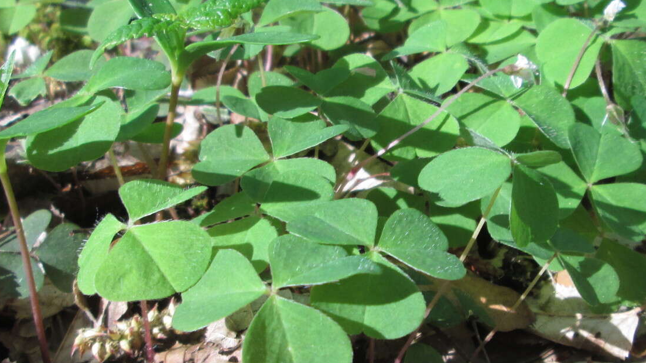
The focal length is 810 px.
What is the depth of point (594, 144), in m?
0.160
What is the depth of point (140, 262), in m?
0.133
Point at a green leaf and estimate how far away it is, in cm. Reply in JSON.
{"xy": [153, 262], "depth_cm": 13.3}
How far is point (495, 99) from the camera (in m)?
0.169
